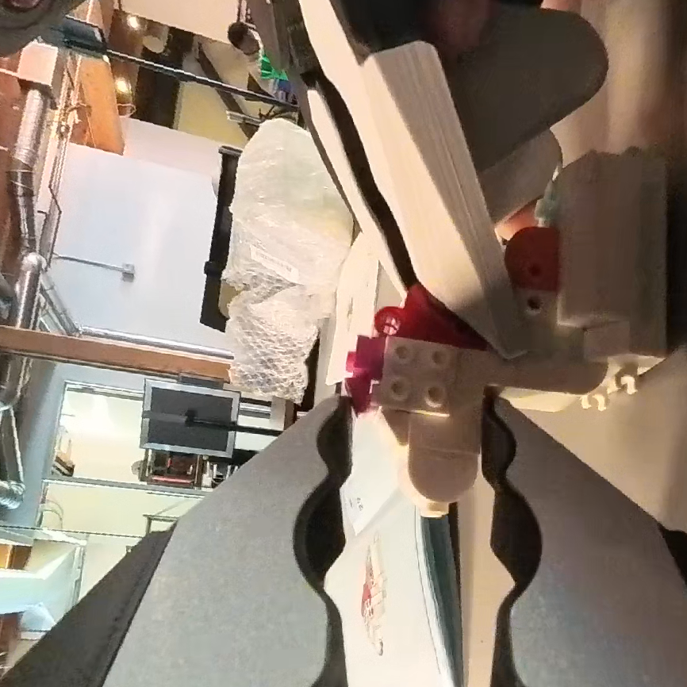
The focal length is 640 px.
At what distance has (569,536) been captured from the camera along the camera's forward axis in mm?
86

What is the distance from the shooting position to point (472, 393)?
13.9 cm

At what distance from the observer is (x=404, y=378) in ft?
0.453

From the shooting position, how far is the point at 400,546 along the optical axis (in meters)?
0.273

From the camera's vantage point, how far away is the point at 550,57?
0.499 feet

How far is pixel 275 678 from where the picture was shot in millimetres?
68
